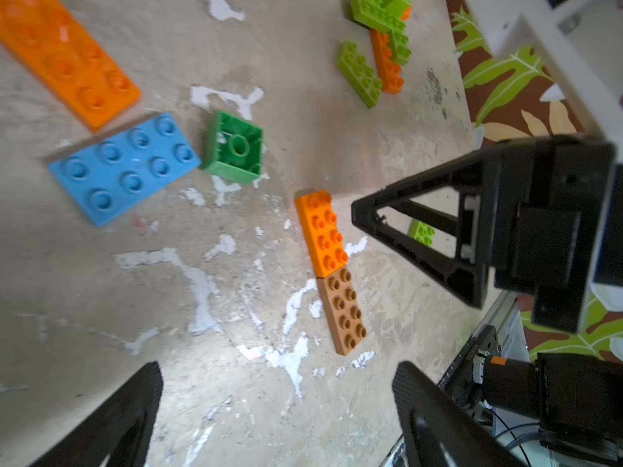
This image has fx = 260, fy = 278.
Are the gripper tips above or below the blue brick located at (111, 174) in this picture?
below
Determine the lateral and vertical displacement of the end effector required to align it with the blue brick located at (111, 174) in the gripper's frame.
left: 3.3 in; up: 2.1 in
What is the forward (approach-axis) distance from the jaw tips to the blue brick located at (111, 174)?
about 2.5 in
